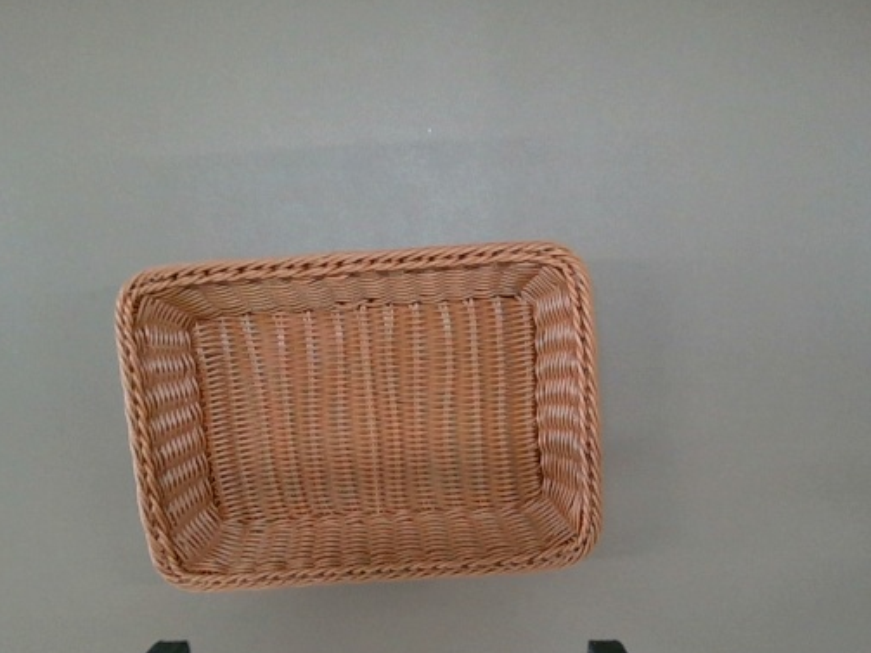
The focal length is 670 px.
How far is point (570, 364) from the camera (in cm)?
49.7
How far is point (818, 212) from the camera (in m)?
0.534
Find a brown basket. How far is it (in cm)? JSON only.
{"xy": [359, 265], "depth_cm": 47.7}
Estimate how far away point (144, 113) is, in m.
0.518
